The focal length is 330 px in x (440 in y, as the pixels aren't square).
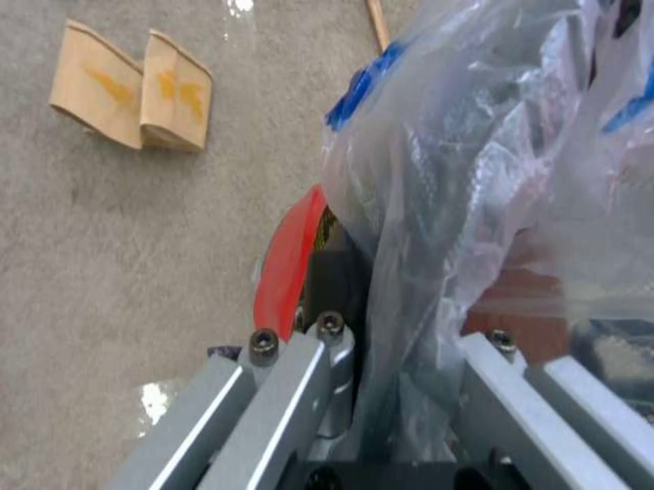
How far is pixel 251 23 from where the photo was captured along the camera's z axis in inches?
17.66

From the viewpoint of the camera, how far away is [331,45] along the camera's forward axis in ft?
1.563

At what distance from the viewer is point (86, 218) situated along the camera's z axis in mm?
374

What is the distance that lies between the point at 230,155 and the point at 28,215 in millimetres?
222

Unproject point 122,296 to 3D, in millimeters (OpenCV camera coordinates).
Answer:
(-232, 46, 375)

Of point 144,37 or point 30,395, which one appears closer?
point 30,395

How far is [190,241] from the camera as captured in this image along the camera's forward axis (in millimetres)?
401

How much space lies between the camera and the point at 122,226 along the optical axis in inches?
15.08

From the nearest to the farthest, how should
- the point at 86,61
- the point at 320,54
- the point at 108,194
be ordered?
the point at 86,61 → the point at 108,194 → the point at 320,54

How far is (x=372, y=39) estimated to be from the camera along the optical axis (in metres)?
0.494

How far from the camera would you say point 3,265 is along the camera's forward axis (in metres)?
0.349

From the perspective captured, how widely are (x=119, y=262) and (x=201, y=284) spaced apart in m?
0.092

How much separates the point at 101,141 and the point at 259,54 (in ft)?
0.687

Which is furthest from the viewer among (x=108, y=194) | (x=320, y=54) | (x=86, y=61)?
(x=320, y=54)

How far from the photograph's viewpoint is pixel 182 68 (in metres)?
0.367

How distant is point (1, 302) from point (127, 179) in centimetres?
15.5

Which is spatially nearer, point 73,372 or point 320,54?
point 73,372

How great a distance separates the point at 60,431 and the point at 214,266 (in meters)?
0.202

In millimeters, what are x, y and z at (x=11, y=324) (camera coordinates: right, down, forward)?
(-330, 65, 345)

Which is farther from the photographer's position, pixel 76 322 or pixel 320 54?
pixel 320 54

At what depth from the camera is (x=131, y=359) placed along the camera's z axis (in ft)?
1.216

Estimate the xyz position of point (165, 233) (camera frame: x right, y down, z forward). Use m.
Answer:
(-0.192, -0.008, 0.394)

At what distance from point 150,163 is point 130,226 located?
61mm
